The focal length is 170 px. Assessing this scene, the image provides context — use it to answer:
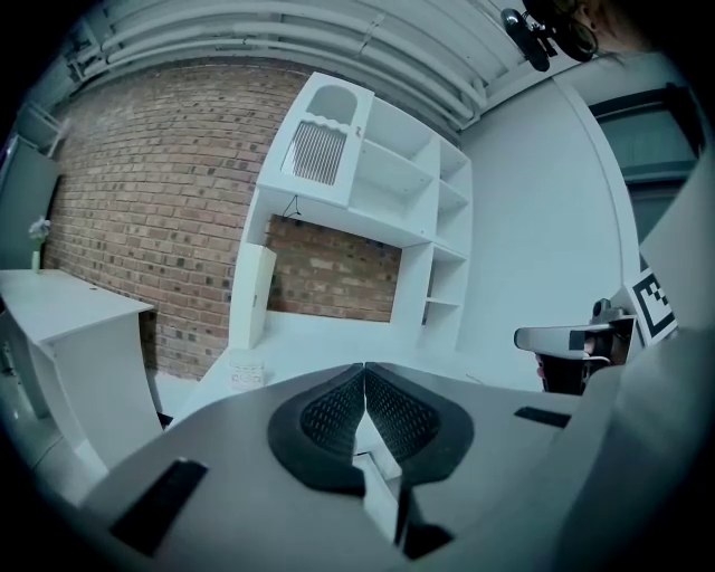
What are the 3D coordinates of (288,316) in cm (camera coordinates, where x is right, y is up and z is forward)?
(-30.8, -13.9, 70.1)

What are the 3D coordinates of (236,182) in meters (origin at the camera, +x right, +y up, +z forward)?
(-0.583, 0.488, 0.624)

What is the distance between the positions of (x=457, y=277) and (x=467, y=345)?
0.565m

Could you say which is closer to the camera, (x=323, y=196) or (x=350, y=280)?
(x=323, y=196)

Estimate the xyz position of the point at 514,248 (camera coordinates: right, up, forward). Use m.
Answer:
(0.969, 0.229, 0.822)

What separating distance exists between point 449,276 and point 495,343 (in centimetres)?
54.6

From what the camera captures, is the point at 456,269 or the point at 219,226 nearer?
the point at 219,226

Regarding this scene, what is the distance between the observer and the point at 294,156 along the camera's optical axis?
0.450 meters

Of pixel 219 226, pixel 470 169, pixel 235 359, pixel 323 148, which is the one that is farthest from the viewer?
pixel 470 169

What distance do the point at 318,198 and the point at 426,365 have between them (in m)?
0.693

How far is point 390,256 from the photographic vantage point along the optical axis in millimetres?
956

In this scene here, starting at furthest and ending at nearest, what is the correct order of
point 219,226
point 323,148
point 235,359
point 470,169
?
point 470,169
point 219,226
point 323,148
point 235,359

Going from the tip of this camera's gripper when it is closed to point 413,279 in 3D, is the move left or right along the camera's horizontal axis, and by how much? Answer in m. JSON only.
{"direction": "right", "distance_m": 0.250}

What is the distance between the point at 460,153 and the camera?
2.488 feet

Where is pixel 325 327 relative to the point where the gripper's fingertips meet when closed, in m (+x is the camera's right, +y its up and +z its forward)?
(-0.163, -0.146, 0.652)

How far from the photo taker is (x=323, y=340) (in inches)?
27.16

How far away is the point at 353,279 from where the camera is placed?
2.895ft

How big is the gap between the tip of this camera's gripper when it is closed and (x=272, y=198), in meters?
0.599

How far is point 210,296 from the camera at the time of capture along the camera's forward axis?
0.630 metres

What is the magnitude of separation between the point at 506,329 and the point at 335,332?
3.313 feet

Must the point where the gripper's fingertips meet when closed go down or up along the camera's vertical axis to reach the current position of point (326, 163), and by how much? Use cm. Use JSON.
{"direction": "up", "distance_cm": 46.2}

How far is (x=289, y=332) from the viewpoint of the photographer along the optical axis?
27.13 inches

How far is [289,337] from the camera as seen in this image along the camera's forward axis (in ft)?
2.071

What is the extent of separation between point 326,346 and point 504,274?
1119 mm

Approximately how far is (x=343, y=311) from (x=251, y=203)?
0.633m

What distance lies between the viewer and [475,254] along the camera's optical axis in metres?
1.079

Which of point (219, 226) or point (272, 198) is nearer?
point (272, 198)
